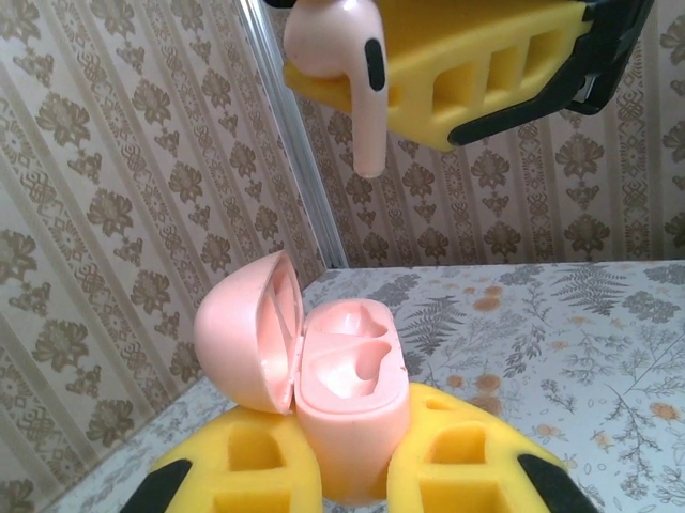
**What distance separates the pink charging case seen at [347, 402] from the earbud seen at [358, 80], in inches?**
2.1

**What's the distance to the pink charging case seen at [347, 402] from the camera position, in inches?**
2.6

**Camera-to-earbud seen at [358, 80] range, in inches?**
2.7

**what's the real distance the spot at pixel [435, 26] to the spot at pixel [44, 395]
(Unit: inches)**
25.7

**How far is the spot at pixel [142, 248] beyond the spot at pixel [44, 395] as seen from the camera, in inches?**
4.5

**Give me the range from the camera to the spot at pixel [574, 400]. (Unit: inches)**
16.7

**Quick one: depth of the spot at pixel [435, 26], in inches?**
3.2

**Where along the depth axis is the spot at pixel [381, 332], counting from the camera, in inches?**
3.6

